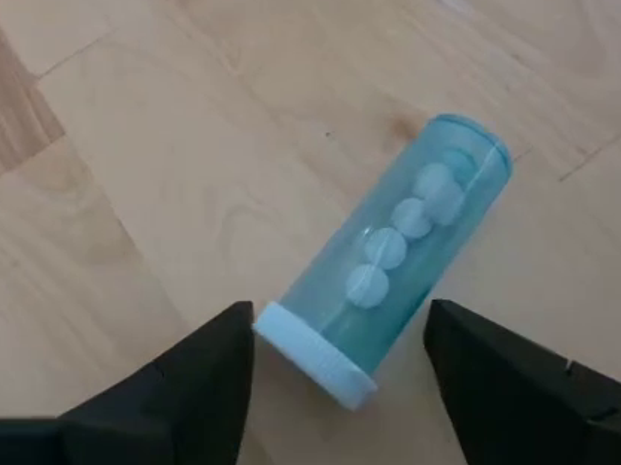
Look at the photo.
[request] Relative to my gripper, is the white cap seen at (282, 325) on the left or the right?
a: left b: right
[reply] a
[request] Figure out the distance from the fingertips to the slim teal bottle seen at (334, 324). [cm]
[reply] 2 cm
